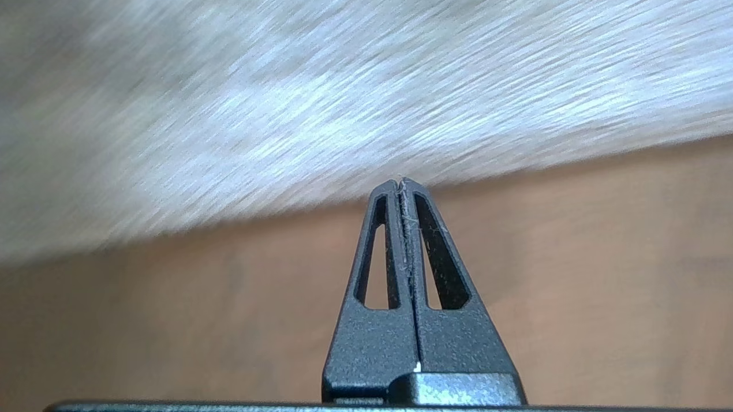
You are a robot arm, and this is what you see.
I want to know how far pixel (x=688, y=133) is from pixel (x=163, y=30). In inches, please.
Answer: 16.6in.
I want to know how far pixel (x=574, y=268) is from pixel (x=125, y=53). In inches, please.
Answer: 16.4in.
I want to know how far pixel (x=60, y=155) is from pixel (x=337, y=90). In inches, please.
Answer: 9.5in.
